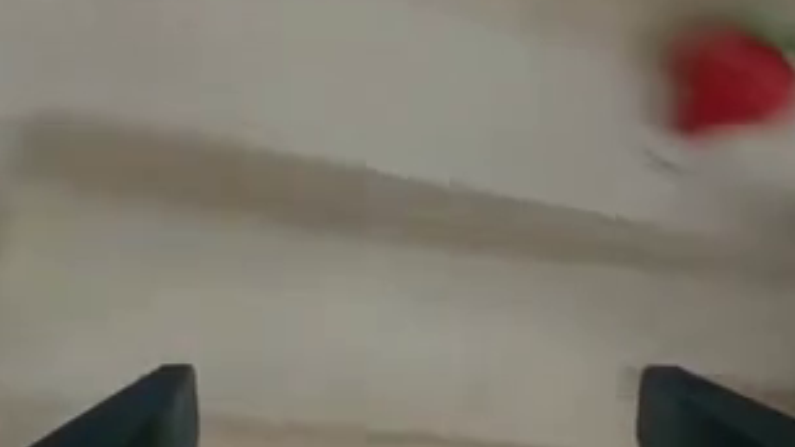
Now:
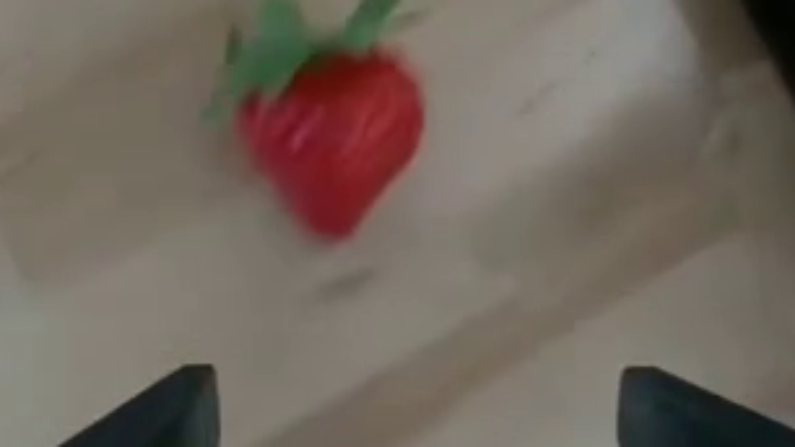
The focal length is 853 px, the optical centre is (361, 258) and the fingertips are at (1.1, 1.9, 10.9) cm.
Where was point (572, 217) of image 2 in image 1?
[773, 228]
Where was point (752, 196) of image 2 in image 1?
out of view
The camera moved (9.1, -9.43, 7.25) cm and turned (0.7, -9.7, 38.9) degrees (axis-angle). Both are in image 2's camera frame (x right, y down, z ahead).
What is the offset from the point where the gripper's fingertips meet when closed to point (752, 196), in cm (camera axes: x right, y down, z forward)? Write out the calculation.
In image 1: out of view, so can't triangulate
Depth by eye ≈ 17.3 cm
Right of the camera = (x − centre x) × depth / focal length = (752 − 361) × 17.3 / 853 = 7.9 cm
Down from the camera = (y − centre y) × depth / focal length = (196 − 258) × 17.3 / 853 = -1.3 cm
From the fingertips = (right, down, depth) − fingertips = (7.9, -1.3, 17.3) − (1.1, 1.9, 10.9) = (6.8, -3.2, 6.4) cm
Between the fingers? no
